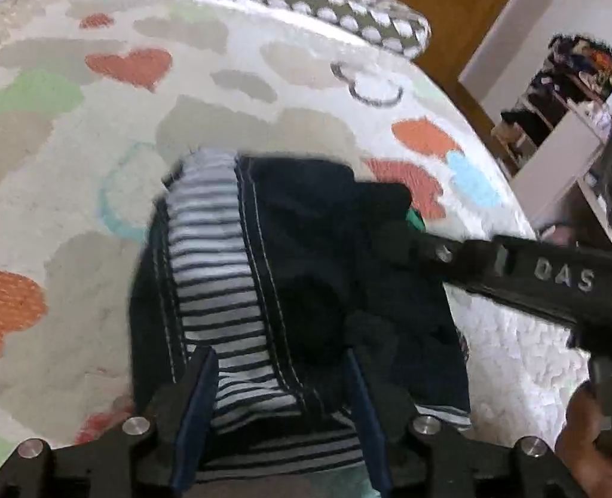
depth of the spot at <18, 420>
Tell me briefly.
Measured from the camera, the spot at <18, 420> is 10.8 centimeters away.
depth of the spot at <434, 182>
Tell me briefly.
Measured from the camera, the spot at <434, 182> is 36.7 centimeters away.
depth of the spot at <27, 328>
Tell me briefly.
Measured from the camera, the spot at <27, 328> is 13.3 centimeters away.
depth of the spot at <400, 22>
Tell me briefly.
Measured from the camera, the spot at <400, 22> is 63.1 centimeters away.
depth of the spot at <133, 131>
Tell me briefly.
Measured from the camera, the spot at <133, 131> is 24.3 centimeters away.
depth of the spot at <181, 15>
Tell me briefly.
Measured from the camera, the spot at <181, 15> is 40.4 centimeters away.
